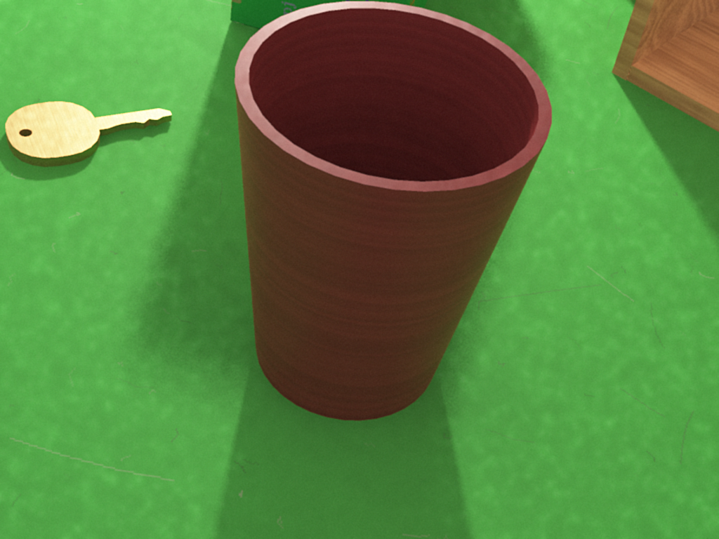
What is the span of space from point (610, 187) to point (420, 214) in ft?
0.533

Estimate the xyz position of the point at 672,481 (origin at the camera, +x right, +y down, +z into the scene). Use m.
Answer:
(0.080, 0.054, 0.294)

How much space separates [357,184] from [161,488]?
9.4 cm

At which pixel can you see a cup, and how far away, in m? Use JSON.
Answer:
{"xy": [360, 240], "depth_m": 0.239}

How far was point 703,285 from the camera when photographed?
0.350 m

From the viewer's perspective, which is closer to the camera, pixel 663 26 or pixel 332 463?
pixel 332 463

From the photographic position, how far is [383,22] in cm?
27.7

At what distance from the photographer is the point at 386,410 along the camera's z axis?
0.964ft

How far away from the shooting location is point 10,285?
1.023 ft

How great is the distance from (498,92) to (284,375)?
0.288 feet

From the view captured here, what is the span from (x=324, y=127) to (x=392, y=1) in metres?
0.121

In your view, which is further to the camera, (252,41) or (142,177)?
(142,177)

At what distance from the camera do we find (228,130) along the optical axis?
37.3cm

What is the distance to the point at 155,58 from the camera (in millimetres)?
397

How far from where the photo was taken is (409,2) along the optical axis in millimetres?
397

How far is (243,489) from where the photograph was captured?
275 mm

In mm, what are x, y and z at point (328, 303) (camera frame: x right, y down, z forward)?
(-7, 8, 258)

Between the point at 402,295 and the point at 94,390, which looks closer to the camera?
the point at 402,295
